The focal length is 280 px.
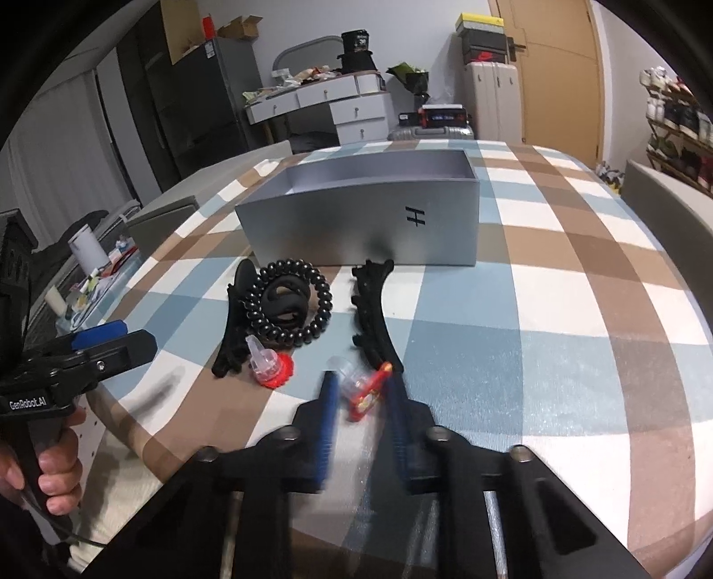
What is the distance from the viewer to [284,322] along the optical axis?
0.526 feet

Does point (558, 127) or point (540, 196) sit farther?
point (558, 127)

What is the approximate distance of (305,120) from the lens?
179.8 centimetres

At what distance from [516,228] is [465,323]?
0.128 m

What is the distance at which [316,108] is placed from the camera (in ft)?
5.590

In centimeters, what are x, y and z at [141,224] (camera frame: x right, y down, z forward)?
(-58.1, -21.9, 51.4)

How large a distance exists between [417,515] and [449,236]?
16.0cm

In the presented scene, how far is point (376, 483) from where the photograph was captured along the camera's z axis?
9.8 centimetres

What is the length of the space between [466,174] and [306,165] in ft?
0.511

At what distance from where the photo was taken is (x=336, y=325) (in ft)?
0.550

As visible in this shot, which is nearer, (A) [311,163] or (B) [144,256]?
(A) [311,163]

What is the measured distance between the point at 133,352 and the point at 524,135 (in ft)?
7.901

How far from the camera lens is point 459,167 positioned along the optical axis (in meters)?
0.214

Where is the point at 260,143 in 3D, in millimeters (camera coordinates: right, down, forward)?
(-795, -1260, 1710)

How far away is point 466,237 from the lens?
0.169 m

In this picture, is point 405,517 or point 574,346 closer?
point 405,517

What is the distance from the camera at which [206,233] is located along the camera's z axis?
34.8 centimetres
